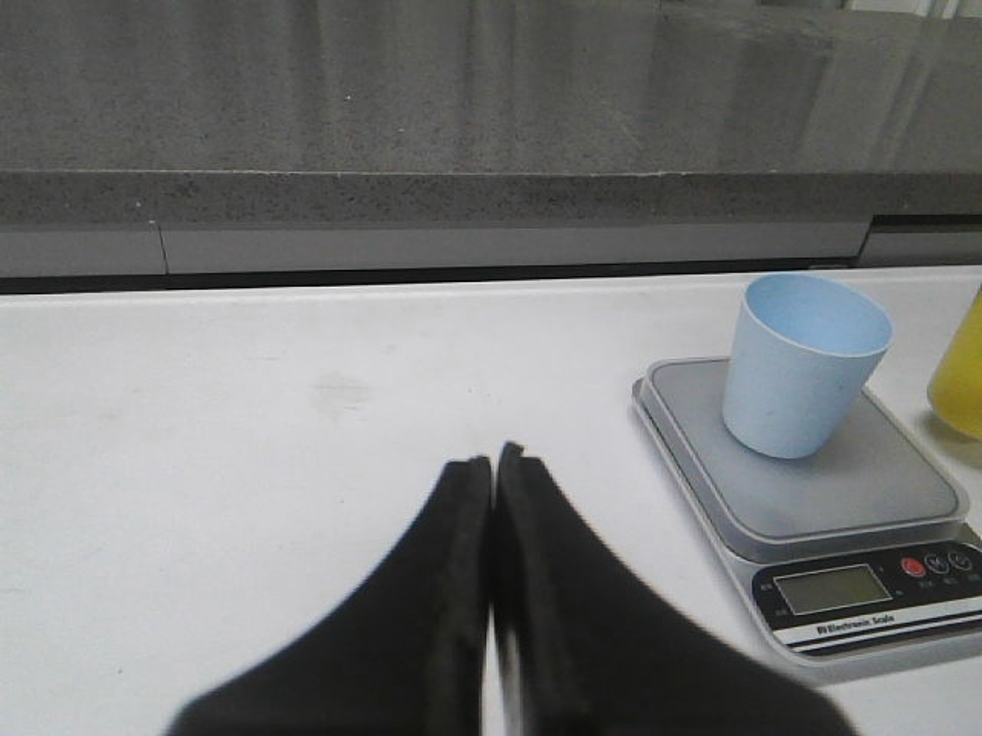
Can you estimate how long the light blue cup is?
10.0 centimetres.
